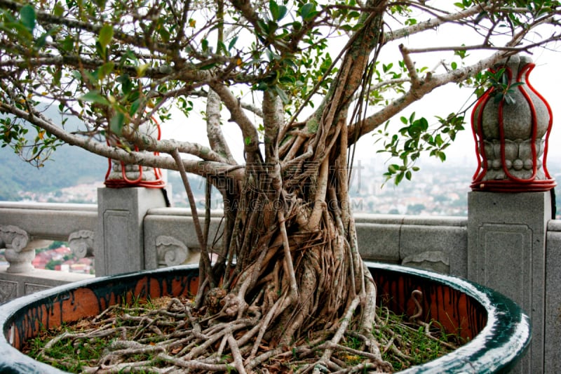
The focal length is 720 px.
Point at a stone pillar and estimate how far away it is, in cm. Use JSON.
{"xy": [512, 256], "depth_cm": 189.0}
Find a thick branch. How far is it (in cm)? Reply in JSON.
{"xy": [424, 90], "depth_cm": 149.2}
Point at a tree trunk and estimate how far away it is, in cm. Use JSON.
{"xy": [300, 226], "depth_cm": 148.1}
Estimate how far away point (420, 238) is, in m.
2.021
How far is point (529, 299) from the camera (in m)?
1.863
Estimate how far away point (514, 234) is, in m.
1.885
